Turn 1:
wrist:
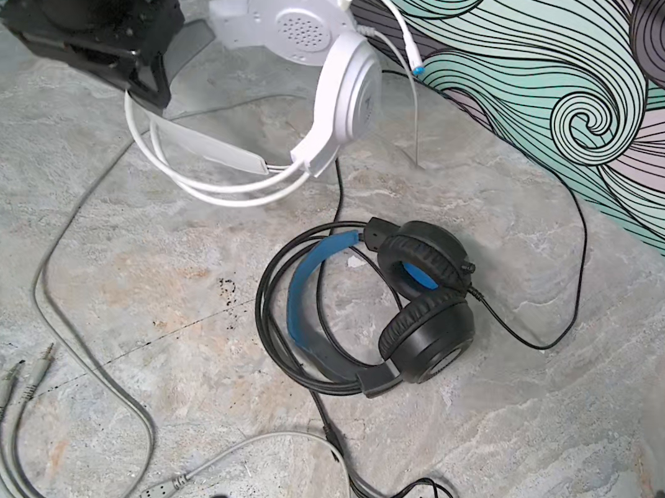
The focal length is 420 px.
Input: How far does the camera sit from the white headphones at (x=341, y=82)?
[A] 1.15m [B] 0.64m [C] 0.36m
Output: C
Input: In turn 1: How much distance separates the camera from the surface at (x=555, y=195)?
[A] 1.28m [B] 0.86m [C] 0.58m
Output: C
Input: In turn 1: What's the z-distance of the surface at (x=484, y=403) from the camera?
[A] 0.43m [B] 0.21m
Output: A
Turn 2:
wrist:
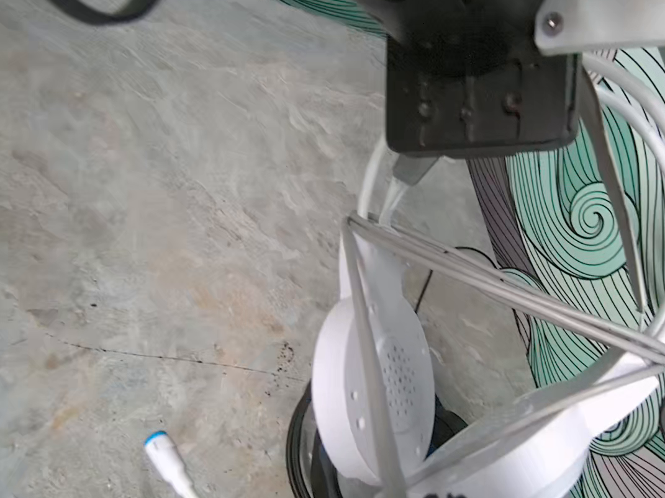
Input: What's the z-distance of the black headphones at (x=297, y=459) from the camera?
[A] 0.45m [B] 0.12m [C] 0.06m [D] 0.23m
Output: A
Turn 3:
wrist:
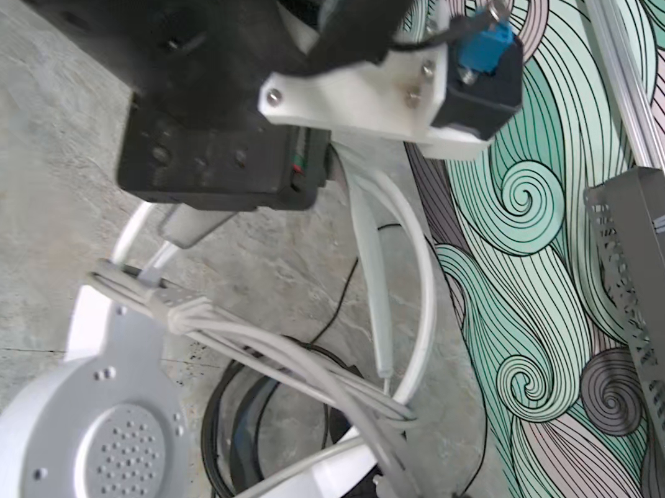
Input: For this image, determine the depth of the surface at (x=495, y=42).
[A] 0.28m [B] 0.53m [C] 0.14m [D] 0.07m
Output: C
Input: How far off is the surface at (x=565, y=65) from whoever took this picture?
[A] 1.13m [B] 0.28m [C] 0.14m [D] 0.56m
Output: D
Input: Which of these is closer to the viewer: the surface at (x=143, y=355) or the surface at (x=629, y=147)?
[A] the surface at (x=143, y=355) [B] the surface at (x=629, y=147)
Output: A
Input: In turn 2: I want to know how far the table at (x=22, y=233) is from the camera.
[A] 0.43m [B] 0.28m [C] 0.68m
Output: A
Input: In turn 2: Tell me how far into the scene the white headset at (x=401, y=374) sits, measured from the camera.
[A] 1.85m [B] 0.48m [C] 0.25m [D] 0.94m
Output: C
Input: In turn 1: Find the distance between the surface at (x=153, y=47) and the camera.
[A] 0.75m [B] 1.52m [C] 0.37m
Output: C
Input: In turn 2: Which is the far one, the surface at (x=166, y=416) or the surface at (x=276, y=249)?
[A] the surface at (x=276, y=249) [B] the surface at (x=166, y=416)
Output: A
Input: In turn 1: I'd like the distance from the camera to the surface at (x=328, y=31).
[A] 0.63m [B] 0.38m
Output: B
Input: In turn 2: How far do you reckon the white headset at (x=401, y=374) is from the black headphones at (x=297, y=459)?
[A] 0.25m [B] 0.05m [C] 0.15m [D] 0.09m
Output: A
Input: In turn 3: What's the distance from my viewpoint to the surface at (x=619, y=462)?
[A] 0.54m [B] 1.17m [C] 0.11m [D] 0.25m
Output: A
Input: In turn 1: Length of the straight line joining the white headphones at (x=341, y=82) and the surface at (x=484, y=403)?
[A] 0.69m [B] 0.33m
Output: B
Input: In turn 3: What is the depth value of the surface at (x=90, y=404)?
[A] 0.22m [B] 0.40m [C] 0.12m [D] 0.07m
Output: A
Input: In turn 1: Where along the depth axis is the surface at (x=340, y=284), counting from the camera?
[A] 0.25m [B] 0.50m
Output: B
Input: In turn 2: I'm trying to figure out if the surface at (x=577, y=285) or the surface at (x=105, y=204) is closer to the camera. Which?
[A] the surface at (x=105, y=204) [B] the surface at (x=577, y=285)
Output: A
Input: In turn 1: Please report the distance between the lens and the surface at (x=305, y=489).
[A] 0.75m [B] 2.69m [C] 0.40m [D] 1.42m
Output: C
